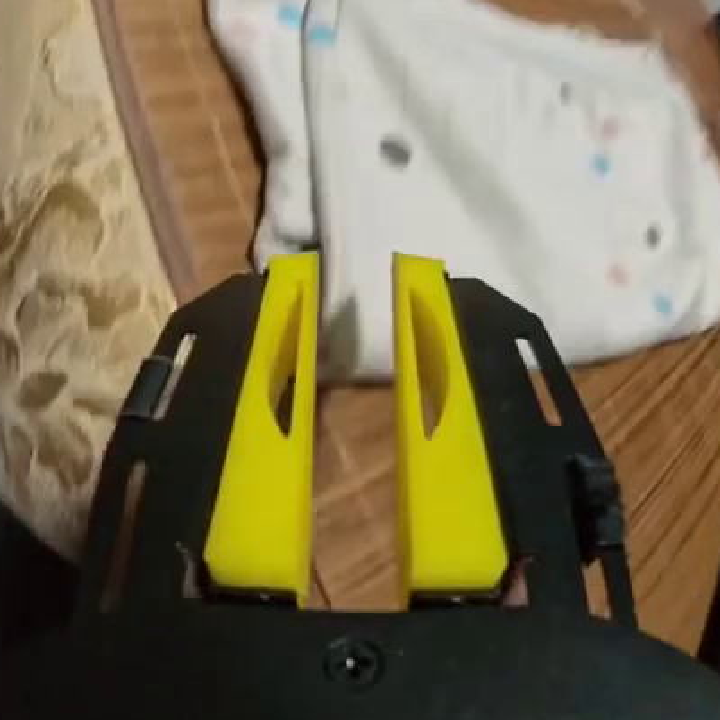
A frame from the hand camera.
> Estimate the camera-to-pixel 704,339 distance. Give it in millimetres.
Along the camera's viewing axis, pixel 704,339 is 520mm out.
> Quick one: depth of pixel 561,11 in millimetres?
Pixel 561,11 has a depth from the camera of 560mm.
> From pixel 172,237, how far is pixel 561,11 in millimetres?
The vector from pixel 172,237 to pixel 561,11 has a length of 639mm.
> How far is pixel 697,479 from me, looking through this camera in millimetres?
Pixel 697,479 is at a depth of 457mm.
